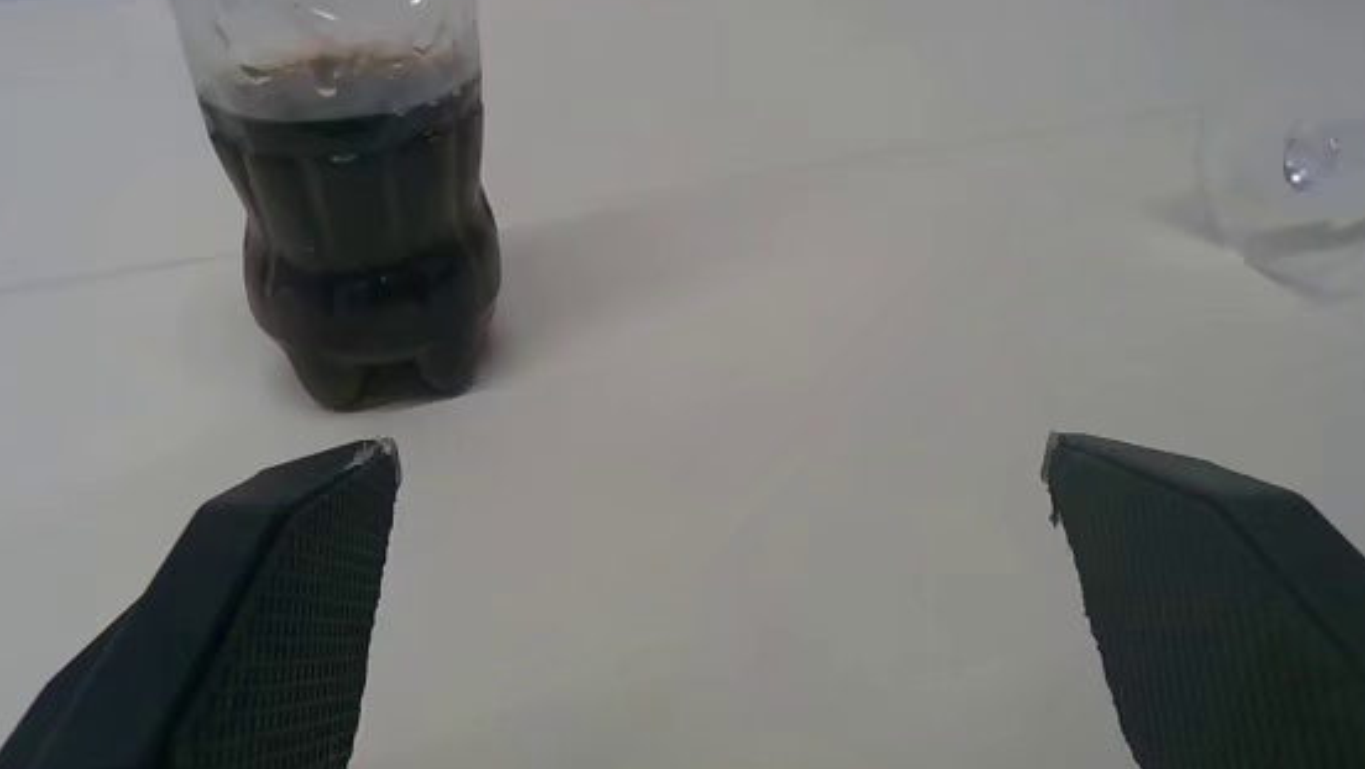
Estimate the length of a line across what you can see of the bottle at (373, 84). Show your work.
Physical size ≈ 5.8 cm
Opposite edges: (200, 103), (480, 73)
Size in pixels = sqrt((480 - 200)^2 + (103 - 73)^2) = 282 px
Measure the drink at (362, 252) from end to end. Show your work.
Physical size ≈ 7.0 cm
Opposite edges: (335, 57), (378, 366)
Size in pixels = sqrt((378 - 335)^2 + (366 - 57)^2) = 312 px
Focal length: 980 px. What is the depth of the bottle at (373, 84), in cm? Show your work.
Distance from the camera = focal length * physical size / size in pixels = 980 * 5.8 / 282 = 20.2 cm
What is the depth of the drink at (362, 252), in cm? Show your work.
Distance from the camera = focal length * physical size / size in pixels = 980 * 7.0 / 312 = 22.0 cm
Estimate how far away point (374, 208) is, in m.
0.210
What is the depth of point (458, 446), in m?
0.225
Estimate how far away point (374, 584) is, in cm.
9.3
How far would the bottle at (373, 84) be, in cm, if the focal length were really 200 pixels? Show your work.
Distance from the camera = focal length * physical size / size in pixels = 200 * 5.8 / 282 = 4.1 cm
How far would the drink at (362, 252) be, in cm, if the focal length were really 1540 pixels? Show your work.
Distance from the camera = focal length * physical size / size in pixels = 1540 * 7.0 / 312 = 34.6 cm
